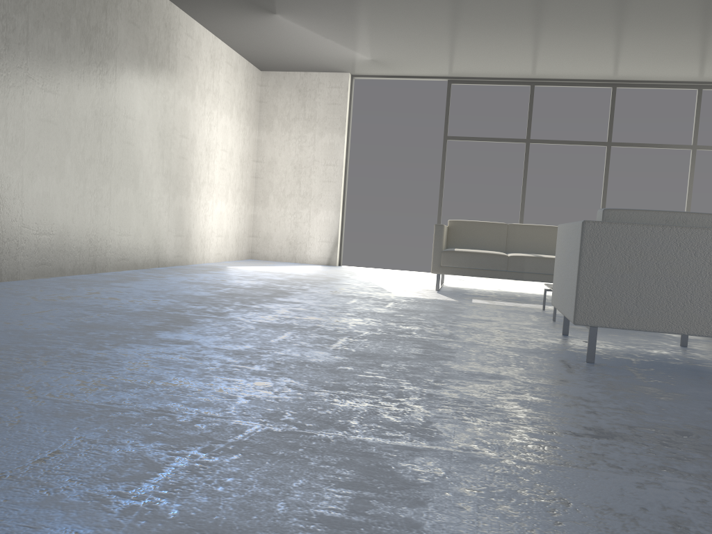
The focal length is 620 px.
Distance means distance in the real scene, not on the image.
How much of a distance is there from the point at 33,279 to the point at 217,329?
216 centimetres

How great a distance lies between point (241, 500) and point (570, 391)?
135cm

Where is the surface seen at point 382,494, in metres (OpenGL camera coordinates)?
(0.05, -0.42, -1.15)

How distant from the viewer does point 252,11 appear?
19.3 feet

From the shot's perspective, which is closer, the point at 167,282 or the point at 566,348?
the point at 566,348

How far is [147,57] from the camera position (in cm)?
545

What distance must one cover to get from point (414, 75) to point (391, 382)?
6499 millimetres

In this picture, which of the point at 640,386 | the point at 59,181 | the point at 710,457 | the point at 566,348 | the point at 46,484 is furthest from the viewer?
the point at 59,181

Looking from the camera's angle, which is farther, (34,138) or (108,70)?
(108,70)

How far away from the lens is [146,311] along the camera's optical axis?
3151 millimetres

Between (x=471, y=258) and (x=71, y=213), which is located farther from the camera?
(x=471, y=258)

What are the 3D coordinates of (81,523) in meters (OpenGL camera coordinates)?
(-0.43, -0.40, -0.97)

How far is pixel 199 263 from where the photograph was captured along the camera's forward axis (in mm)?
6788

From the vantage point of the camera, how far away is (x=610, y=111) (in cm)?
750

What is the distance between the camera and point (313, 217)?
319 inches

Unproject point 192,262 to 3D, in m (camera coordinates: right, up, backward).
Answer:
(-1.75, 0.05, -6.63)

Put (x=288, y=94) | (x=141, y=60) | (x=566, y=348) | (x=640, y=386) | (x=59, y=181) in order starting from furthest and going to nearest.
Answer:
(x=288, y=94) > (x=141, y=60) > (x=59, y=181) > (x=566, y=348) > (x=640, y=386)

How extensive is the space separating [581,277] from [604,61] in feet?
16.6

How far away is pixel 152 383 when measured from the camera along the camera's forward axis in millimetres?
1810

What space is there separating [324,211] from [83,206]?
3.75m

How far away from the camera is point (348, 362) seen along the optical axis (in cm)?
227

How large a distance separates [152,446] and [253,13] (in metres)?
5.44

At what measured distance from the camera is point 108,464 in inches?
47.4
